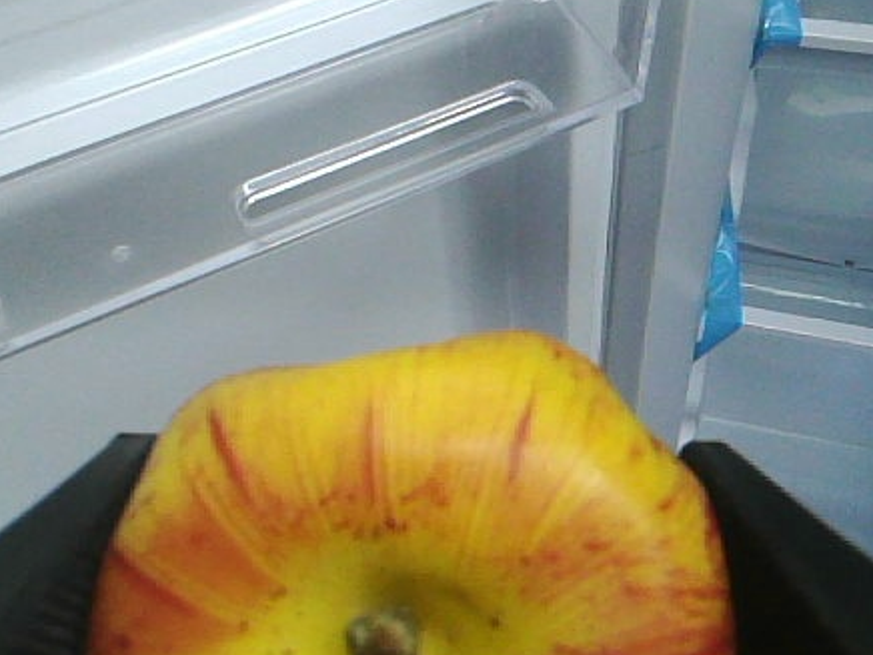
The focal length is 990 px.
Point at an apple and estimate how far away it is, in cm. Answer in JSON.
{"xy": [431, 559], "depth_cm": 9.5}
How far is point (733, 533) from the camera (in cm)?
9.8
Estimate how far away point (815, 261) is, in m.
1.150
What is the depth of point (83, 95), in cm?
24.3
